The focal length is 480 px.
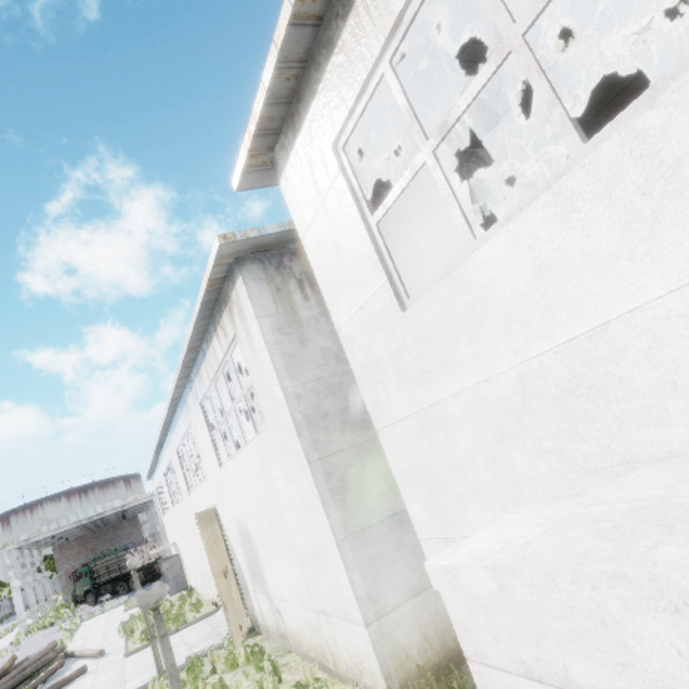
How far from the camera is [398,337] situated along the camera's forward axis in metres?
5.02

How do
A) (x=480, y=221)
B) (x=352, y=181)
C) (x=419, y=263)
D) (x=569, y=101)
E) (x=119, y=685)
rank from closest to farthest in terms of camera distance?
(x=352, y=181) < (x=419, y=263) < (x=480, y=221) < (x=569, y=101) < (x=119, y=685)

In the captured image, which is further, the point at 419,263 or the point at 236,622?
the point at 236,622

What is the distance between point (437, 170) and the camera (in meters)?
4.11

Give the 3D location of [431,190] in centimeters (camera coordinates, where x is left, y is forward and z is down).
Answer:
(-139, 758, -245)

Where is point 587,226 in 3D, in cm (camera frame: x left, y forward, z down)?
(-155, 301, -75)

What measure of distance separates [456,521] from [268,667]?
8316 millimetres

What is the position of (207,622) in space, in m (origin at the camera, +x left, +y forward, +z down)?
(5.37, 18.61, 10.90)

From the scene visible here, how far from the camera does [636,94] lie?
10.4m

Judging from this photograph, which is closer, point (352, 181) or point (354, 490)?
point (352, 181)

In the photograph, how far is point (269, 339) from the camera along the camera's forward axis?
862 cm

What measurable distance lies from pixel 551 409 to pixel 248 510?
10307mm

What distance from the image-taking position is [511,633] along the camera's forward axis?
177 inches

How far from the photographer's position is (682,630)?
305 centimetres

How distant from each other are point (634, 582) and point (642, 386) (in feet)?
5.53

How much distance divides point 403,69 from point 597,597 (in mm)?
6404

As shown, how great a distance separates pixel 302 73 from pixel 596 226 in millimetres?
4052

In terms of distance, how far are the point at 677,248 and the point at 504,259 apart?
1201mm

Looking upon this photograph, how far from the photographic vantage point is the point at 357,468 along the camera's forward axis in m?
8.36

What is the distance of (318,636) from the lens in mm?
9564

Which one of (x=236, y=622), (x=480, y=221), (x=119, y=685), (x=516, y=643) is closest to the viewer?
(x=516, y=643)

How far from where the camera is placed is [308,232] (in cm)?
624
